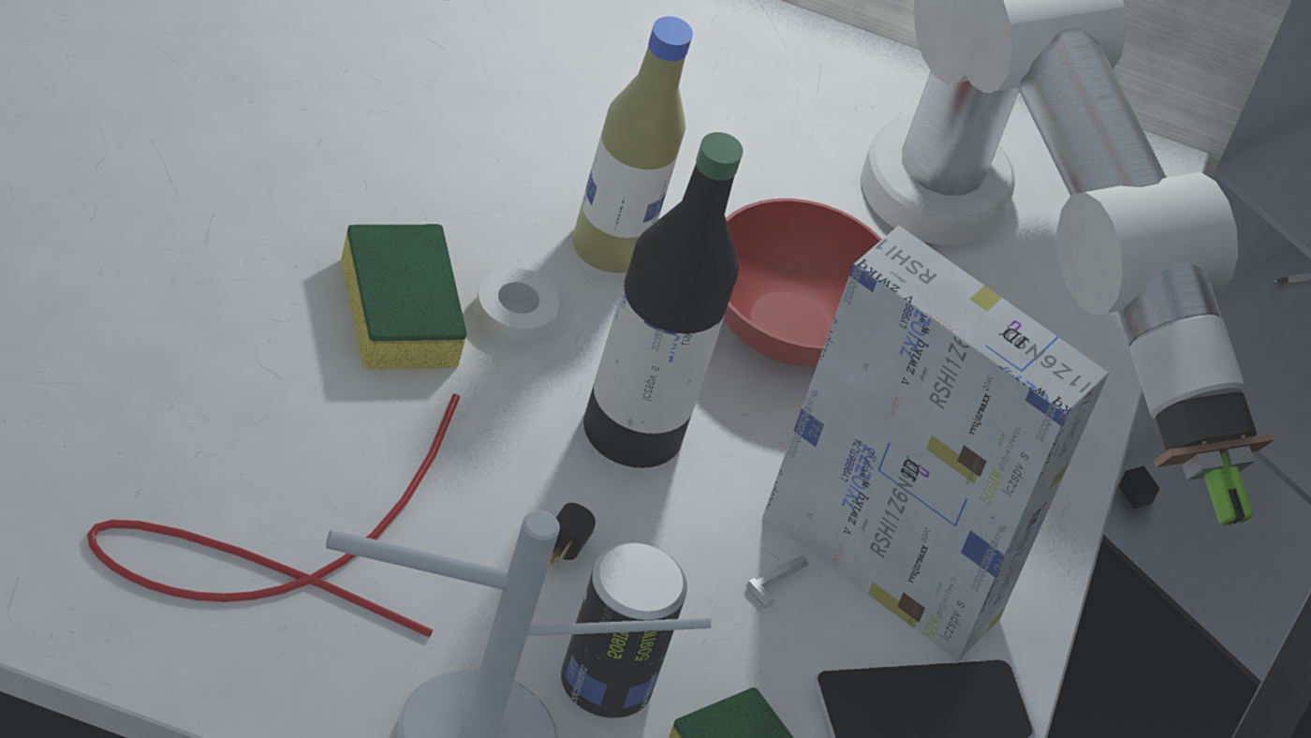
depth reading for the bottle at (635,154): 3.0 m
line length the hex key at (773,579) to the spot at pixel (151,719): 0.5 m
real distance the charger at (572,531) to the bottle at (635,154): 0.3 m
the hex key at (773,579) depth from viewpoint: 2.9 m
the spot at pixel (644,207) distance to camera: 3.0 m
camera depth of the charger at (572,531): 2.9 m
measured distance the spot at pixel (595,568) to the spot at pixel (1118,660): 1.5 m
